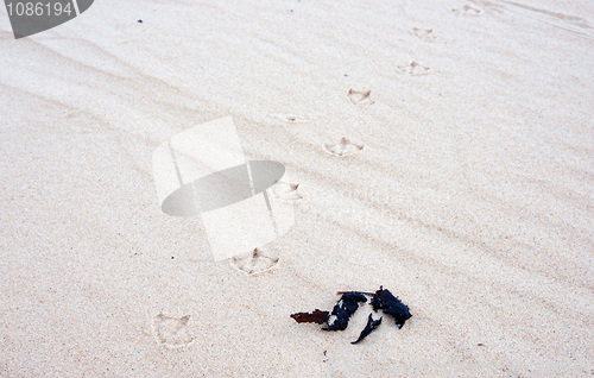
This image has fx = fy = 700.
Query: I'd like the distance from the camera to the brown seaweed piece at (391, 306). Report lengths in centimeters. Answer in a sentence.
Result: The z-distance from the camera to the brown seaweed piece at (391, 306) is 106.9 cm.
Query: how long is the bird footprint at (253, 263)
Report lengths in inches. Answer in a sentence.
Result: Along its longest axis, the bird footprint at (253, 263) measures 3.1 in.
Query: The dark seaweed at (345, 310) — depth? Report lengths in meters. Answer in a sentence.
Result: From where the picture was taken, the dark seaweed at (345, 310) is about 1.062 m away.
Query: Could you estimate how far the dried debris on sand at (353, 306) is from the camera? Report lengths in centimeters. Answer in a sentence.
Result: From the viewpoint of this photo, the dried debris on sand at (353, 306) is 107.3 cm away.
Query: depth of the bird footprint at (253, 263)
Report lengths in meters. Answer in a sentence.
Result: The camera sees the bird footprint at (253, 263) at a depth of 1.149 m.
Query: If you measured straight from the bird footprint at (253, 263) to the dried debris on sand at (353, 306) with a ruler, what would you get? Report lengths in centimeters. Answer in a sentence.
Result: Going straight from the bird footprint at (253, 263) to the dried debris on sand at (353, 306) covers 18.4 cm.
